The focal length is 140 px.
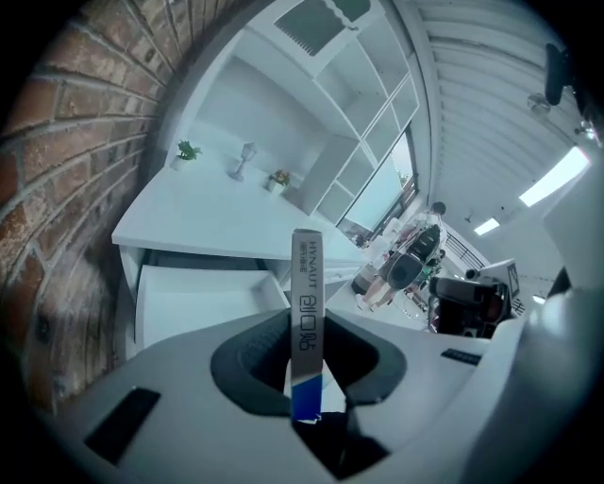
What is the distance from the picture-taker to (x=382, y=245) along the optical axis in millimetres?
2605

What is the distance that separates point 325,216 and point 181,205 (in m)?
0.926

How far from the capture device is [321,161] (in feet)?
2.630

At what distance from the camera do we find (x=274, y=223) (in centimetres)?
45.4

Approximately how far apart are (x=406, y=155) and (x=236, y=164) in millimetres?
2931

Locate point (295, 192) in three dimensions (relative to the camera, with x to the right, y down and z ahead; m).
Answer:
(-0.050, -0.325, 0.907)

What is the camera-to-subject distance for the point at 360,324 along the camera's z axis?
7.7 cm

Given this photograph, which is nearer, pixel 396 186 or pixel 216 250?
pixel 216 250

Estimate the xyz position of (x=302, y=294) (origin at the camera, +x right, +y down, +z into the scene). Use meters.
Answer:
(-0.001, 0.036, 0.094)

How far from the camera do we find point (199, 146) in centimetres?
49.4

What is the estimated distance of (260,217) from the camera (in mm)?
428

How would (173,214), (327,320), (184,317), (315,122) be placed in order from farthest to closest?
(315,122), (184,317), (173,214), (327,320)

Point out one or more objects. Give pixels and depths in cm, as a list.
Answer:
- drawer [198,297]: 30.9 cm
- box [307,279]: 9.6 cm

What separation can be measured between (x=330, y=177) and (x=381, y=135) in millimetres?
555

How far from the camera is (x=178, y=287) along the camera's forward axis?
27.2 centimetres

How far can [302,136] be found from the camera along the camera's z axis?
75.6cm

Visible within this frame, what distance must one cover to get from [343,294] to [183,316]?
1781mm

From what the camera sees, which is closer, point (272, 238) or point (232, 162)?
point (272, 238)
